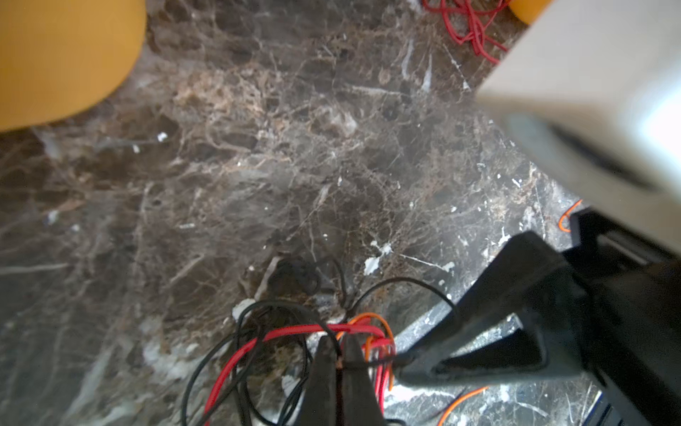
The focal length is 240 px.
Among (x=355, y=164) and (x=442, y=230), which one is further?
(x=442, y=230)

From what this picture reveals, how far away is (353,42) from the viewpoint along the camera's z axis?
0.410ft

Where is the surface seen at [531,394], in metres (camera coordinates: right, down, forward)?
(0.149, 0.130, 0.181)

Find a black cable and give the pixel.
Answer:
(410,280)

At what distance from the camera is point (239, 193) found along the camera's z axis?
3.95 inches

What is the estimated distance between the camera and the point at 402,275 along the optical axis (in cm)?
13.4

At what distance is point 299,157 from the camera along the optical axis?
0.365 feet

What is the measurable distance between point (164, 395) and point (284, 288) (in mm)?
55

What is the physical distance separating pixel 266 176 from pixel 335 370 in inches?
2.94

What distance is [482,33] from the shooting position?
163 millimetres

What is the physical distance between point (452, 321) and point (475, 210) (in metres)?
0.089

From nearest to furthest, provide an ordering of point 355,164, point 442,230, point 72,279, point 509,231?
point 72,279 < point 355,164 < point 442,230 < point 509,231

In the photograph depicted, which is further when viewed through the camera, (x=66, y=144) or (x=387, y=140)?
(x=387, y=140)

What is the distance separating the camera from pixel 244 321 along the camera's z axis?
100mm

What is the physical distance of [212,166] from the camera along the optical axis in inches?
3.79

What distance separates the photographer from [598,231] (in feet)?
0.301

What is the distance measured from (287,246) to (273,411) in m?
0.067

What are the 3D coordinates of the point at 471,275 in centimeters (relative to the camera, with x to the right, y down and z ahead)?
(8.8, 3.8, 15.7)
